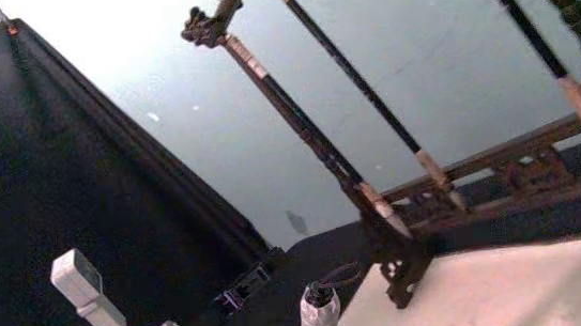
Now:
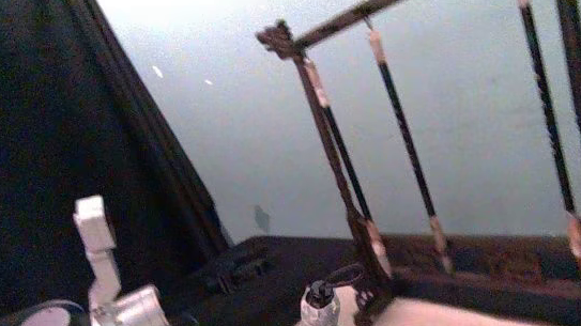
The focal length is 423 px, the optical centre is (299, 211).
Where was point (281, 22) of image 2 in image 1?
[195, 10]
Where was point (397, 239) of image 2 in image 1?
[399, 192]
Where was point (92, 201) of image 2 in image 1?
[65, 257]
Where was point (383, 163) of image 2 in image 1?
[379, 119]
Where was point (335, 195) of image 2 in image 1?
hidden
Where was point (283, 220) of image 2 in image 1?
[315, 217]
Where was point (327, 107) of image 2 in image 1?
[267, 76]
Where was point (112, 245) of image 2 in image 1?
[99, 294]
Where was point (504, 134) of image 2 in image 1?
[487, 31]
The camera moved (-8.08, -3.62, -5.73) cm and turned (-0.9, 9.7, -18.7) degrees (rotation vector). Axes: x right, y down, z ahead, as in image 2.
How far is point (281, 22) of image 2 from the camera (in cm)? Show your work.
Match in image 1: (195, 10)
Lens distortion: small
Corrected for the turn = (195, 10) rotated by (0.9, -9.7, 18.7) degrees = (192, -43)
Parallax in x = 192 − 281 = -89 px
Pixels from centre = 192 − 299 = -107 px
Depth = (focal length × move right − pixels from centre × move ahead) / parallax = (423 × (-8.08) − (-107) × (-5.73)) / (-89) = (-3417.84 − 613.11) / (-89) = -4030.95 / (-89) = 45.3 cm
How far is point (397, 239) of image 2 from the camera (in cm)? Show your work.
Match in image 1: (399, 192)
Lens distortion: small
Corrected for the turn = (399, 192) rotated by (0.9, -9.7, 18.7) degrees = (329, 207)
Parallax in x = 329 − 397 = -68 px
Pixels from centre = 329 − 299 = 30 px
Depth = (focal length × move right − pixels from centre × move ahead) / parallax = (423 × (-8.08) − 30 × (-5.73)) / (-68) = (-3417.84 − (-171.9)) / (-68) = -3245.94 / (-68) = 47.7 cm
